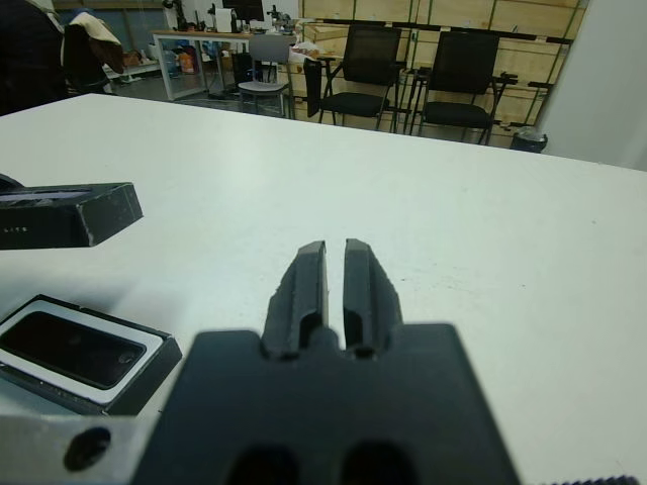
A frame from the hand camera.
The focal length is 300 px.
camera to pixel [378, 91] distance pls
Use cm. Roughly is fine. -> approximately 246 centimetres
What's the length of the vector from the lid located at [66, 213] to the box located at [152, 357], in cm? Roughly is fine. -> approximately 8 centimetres
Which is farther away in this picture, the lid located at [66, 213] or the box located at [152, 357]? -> the box
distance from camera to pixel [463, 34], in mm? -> approximately 2112 millimetres
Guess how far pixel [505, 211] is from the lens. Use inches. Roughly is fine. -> approximately 14 inches
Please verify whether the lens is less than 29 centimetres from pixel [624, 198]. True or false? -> false
